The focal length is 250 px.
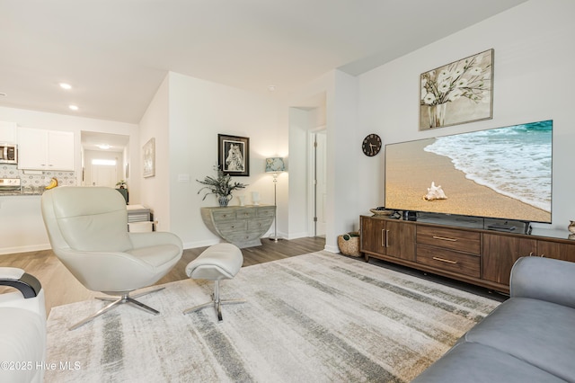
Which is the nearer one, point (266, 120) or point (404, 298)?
point (404, 298)

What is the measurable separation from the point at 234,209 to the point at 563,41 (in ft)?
13.6

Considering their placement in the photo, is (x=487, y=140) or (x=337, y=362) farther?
(x=487, y=140)

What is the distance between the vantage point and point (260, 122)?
16.0 ft

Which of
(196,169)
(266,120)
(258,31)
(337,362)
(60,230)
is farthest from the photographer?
(266,120)

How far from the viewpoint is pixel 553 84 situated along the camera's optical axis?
7.61ft

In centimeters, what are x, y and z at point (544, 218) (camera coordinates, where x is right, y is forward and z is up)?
(221, 215, -24)

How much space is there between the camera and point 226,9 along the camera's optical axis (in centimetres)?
247

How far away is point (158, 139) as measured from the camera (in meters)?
4.52

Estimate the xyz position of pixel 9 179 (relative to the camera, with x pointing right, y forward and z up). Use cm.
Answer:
(-534, 482, 23)

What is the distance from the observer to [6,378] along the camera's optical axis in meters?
0.70

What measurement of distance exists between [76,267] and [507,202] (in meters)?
3.64

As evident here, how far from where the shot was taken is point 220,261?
184 cm

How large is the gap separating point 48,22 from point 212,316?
3401 mm

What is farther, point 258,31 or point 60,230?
point 258,31

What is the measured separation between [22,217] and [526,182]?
7.04m

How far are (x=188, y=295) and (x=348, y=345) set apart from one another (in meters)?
1.52

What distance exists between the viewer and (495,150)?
2461 millimetres

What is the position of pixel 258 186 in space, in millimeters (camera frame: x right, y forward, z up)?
(-566, 4871, 96)

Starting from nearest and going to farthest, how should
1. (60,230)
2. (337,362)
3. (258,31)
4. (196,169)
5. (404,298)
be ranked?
(337,362) → (60,230) → (404,298) → (258,31) → (196,169)

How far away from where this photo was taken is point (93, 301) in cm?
225

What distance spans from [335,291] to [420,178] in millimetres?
1705

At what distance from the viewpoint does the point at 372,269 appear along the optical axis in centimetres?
309
